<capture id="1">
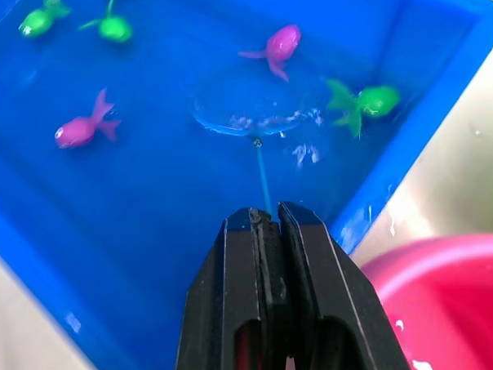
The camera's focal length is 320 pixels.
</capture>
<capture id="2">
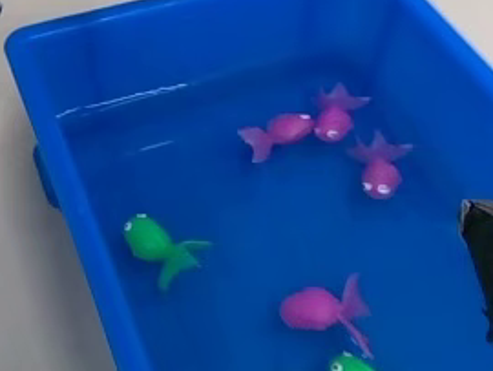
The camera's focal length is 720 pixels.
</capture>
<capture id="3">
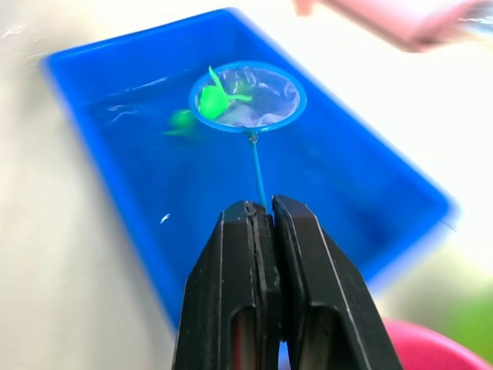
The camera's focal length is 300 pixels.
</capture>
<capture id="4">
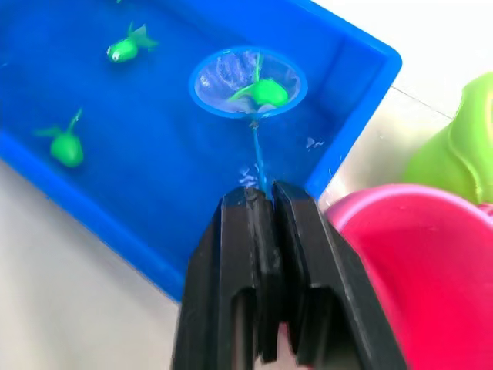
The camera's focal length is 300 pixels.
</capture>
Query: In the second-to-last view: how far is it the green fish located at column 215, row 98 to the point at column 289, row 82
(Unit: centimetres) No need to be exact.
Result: roughly 5 centimeters
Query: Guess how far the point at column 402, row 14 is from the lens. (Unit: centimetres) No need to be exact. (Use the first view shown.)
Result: 15 centimeters from the camera.
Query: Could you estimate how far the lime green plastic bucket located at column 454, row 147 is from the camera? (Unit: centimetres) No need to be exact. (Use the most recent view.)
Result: Its depth is about 18 centimeters.
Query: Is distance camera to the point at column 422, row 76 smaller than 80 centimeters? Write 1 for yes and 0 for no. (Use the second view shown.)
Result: 1
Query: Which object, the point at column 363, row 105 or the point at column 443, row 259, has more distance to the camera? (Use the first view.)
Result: The point at column 363, row 105 is deeper.
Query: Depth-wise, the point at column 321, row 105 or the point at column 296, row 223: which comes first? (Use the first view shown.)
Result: Should be the point at column 296, row 223.
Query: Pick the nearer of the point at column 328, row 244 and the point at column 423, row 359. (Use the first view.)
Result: That would be the point at column 328, row 244.
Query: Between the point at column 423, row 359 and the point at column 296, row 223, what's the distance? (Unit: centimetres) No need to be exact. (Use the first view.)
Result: Approximately 13 centimeters.
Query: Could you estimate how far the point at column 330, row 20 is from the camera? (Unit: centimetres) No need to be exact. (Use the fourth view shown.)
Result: It's roughly 20 centimeters from the lens.
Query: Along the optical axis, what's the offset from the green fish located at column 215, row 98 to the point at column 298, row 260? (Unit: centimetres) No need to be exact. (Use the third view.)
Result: My estimate is -14 centimeters.
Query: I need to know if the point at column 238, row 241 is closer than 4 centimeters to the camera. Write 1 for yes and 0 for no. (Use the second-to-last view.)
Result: 0
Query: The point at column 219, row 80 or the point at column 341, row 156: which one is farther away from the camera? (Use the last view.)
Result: I think the point at column 219, row 80.
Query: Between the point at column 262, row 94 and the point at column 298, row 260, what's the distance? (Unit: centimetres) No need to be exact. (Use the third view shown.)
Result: roughly 15 centimeters
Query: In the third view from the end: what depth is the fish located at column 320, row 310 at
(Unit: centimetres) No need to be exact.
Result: Looks like 29 centimeters.
